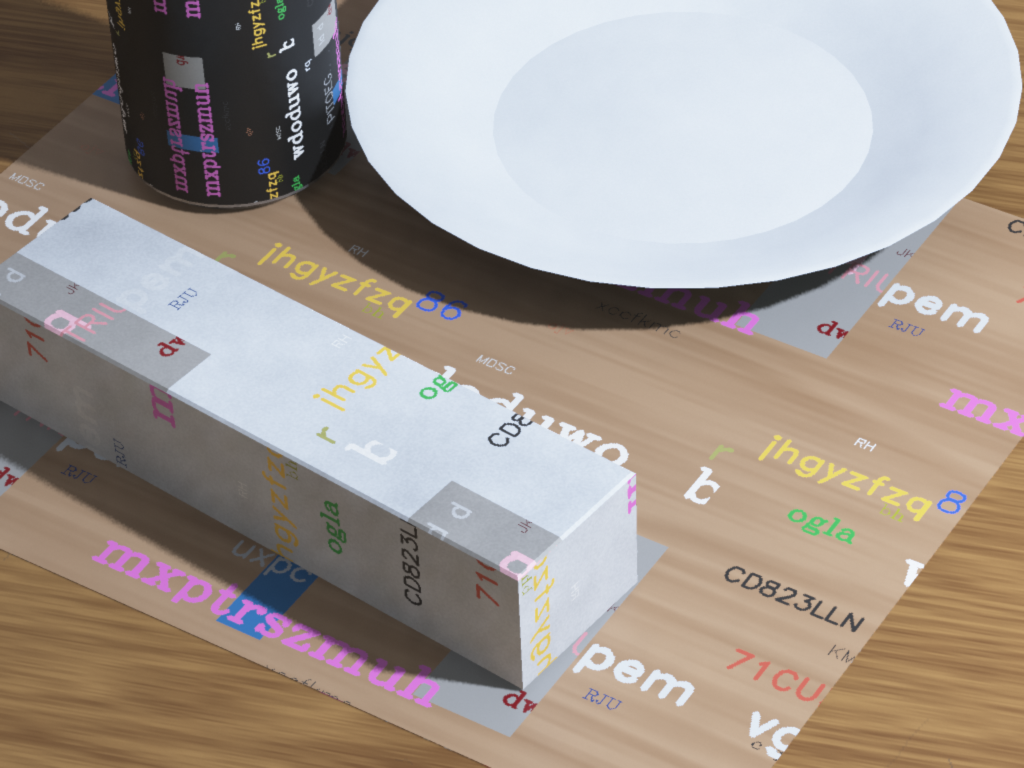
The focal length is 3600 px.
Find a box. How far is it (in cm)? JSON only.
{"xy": [316, 441], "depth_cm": 92.1}
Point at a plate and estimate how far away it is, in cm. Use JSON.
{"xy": [683, 127], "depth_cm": 107.3}
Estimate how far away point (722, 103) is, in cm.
108.1
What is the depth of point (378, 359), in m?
0.944
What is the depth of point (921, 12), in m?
1.092
